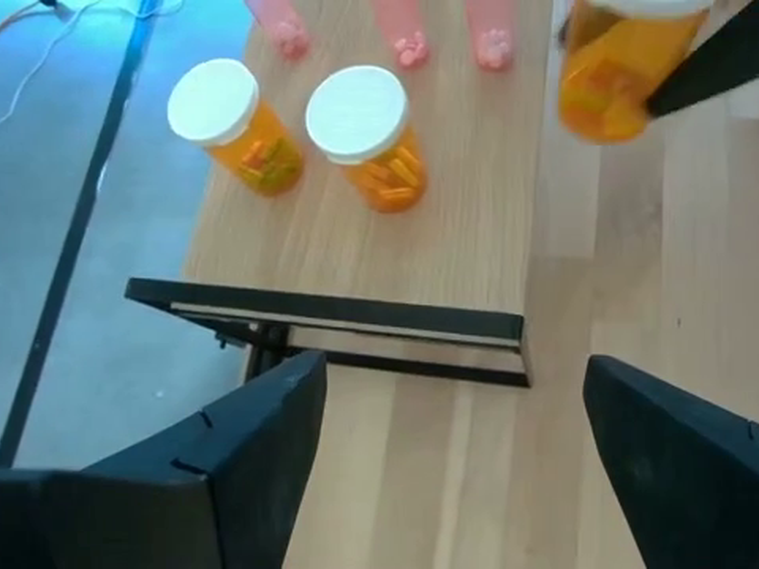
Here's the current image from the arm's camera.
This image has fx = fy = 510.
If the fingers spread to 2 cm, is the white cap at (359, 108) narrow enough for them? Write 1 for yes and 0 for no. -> 0
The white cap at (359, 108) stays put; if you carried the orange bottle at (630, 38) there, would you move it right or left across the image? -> left
